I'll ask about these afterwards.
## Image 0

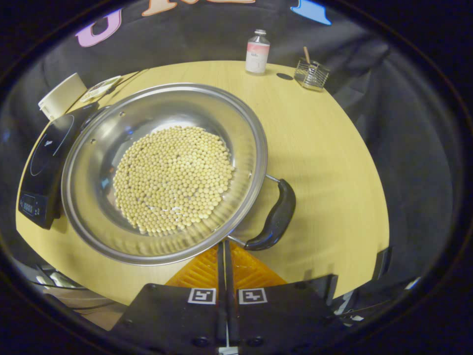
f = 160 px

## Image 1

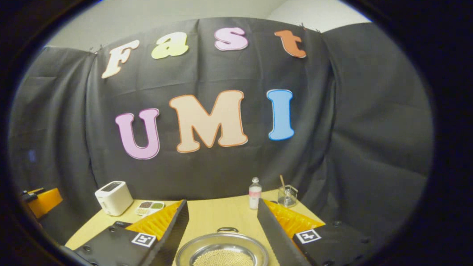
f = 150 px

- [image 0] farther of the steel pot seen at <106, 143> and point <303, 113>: point <303, 113>
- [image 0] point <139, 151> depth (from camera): 22.3 centimetres
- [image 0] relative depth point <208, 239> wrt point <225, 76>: -24.0 centimetres
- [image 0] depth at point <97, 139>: 18.4 centimetres
